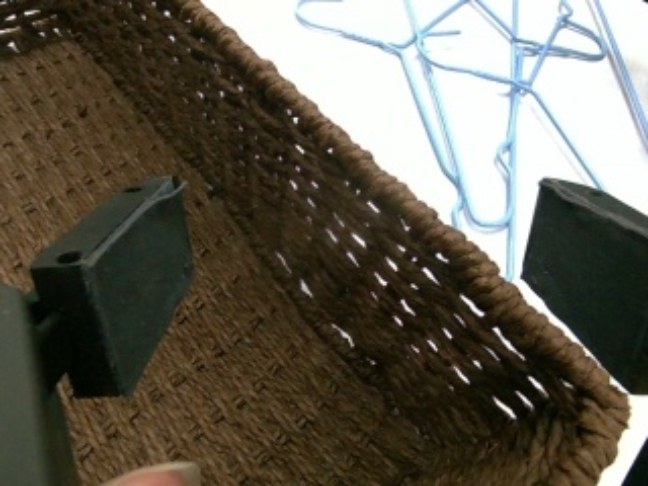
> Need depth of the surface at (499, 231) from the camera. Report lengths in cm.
28.2
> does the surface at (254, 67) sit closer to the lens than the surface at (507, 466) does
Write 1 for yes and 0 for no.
0
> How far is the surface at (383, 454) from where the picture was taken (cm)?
19.9
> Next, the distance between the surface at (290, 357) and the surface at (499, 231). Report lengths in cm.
15.9
